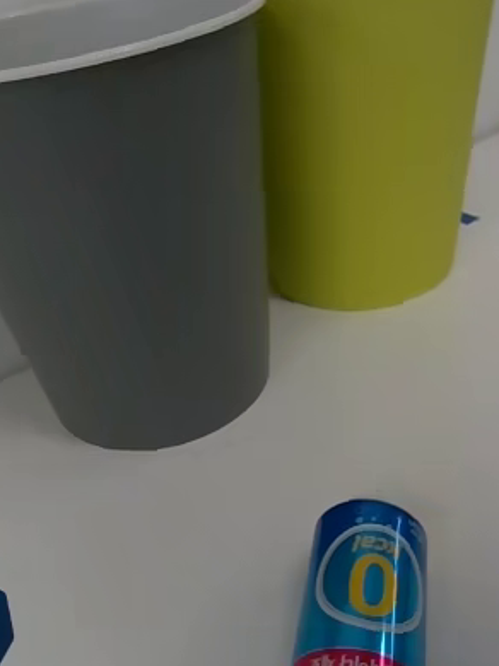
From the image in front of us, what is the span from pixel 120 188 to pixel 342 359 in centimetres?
22.1

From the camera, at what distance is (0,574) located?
358mm

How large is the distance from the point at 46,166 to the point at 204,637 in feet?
0.75

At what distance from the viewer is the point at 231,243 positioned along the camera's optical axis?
1.255 ft

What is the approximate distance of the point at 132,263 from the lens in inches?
13.82

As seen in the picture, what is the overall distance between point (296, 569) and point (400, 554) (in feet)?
0.24

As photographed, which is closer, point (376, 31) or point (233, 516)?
point (233, 516)

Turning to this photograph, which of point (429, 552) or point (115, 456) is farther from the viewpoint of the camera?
point (115, 456)

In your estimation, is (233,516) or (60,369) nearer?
(233,516)

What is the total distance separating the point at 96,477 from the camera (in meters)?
0.41

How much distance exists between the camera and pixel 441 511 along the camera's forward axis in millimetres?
347

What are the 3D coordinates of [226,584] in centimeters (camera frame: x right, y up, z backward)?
(-1.2, -12.7, -32.7)

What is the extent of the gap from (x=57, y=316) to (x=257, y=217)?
0.13 meters

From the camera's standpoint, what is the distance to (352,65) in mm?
428

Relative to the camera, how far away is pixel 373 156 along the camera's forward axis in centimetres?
46.6

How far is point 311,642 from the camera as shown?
0.799 ft

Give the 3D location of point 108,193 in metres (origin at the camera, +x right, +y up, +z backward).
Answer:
(-0.066, 0.064, -0.326)
